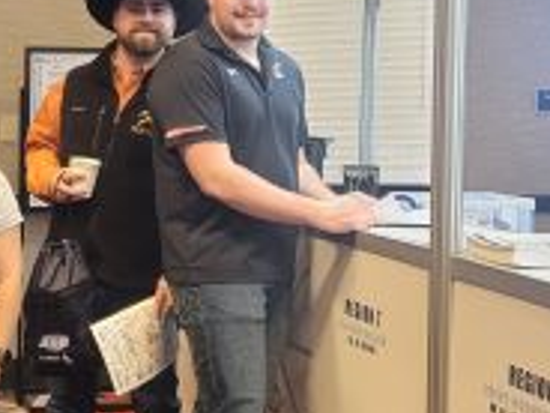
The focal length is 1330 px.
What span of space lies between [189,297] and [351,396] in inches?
16.7

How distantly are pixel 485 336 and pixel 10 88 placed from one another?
3.38 m

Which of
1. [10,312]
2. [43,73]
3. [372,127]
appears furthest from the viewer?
[43,73]

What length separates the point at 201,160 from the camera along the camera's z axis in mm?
2813

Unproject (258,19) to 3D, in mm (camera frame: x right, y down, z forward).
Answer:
(-36, -408, 2928)

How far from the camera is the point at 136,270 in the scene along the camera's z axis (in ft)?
10.6

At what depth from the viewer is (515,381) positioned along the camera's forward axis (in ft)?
8.02

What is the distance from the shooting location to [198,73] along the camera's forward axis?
285 cm

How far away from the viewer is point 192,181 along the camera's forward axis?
292 cm

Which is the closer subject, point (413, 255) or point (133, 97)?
point (413, 255)

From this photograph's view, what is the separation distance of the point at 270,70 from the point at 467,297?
72 cm

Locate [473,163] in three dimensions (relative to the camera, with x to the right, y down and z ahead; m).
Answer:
(0.88, -0.20, 6.23)

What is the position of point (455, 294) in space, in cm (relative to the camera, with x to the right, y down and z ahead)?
(34, 16, 264)

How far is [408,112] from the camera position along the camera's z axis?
4.52 meters

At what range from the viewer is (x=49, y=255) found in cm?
327

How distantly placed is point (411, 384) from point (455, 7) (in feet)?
2.51

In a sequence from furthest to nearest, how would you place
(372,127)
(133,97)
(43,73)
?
(43,73) → (372,127) → (133,97)

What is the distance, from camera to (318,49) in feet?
14.9

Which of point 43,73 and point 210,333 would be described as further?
point 43,73

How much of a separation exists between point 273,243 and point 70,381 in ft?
2.31

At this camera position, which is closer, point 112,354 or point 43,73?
point 112,354

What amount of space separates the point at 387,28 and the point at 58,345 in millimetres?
1595

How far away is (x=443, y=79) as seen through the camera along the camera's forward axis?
263 cm
